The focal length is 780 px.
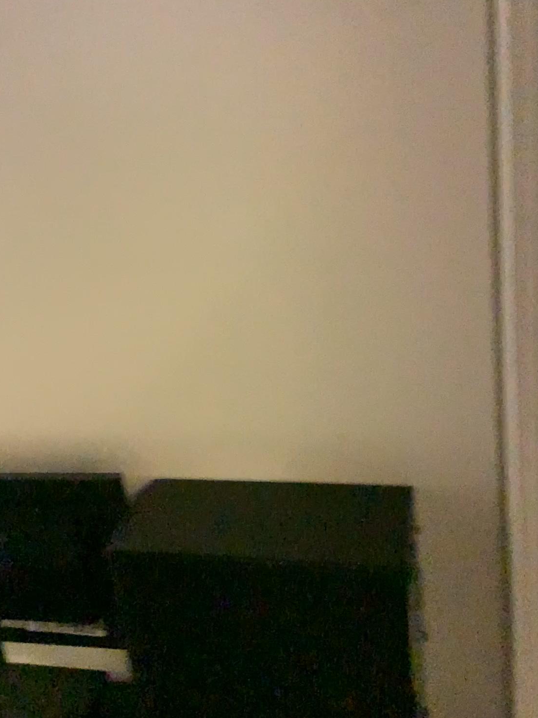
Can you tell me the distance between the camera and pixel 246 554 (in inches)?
45.7

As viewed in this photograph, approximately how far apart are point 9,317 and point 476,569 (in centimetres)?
89

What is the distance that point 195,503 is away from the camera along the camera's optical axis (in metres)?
1.25

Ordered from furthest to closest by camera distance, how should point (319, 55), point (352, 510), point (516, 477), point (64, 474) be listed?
point (64, 474) > point (352, 510) > point (319, 55) > point (516, 477)

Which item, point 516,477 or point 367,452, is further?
point 367,452

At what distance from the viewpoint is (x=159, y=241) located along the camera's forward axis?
1.21 meters

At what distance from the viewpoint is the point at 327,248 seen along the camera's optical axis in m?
1.16

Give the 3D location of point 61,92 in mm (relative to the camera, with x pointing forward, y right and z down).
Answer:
(1152, -315, -405)

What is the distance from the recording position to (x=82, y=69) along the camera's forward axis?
3.71ft

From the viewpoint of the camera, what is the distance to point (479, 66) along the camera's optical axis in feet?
3.31

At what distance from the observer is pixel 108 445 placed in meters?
1.38

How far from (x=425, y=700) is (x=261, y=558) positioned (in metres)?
0.53

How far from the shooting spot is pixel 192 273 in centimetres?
122

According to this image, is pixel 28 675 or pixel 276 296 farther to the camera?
pixel 28 675

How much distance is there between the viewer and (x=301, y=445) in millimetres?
1296

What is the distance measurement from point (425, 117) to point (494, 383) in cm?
41

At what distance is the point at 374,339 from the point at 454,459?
237 mm

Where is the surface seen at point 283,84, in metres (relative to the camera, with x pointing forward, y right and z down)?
(1.08, 0.02, -0.39)

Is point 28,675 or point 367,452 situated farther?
point 28,675

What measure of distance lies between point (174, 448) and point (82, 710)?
22.4 inches

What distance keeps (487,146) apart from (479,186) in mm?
58

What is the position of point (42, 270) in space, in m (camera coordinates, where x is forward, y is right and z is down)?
(1.28, -0.37, -0.15)

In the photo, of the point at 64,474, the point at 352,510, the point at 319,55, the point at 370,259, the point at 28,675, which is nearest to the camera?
the point at 319,55
